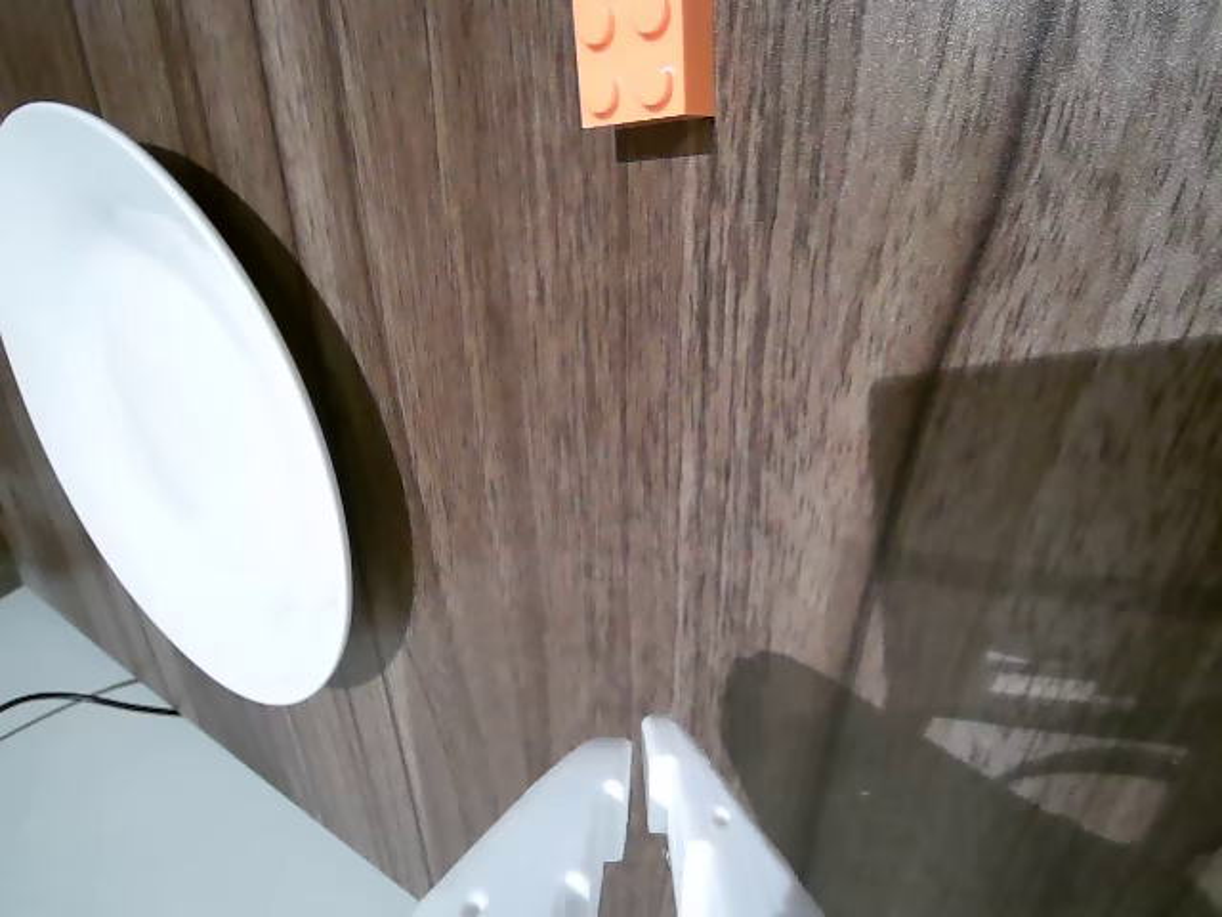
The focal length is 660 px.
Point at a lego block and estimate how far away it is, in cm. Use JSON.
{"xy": [648, 63], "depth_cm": 9.3}
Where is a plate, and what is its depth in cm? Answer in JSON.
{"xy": [165, 392], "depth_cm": 23.4}
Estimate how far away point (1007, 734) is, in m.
0.107
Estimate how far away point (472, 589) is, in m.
0.180
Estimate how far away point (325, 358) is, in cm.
18.2
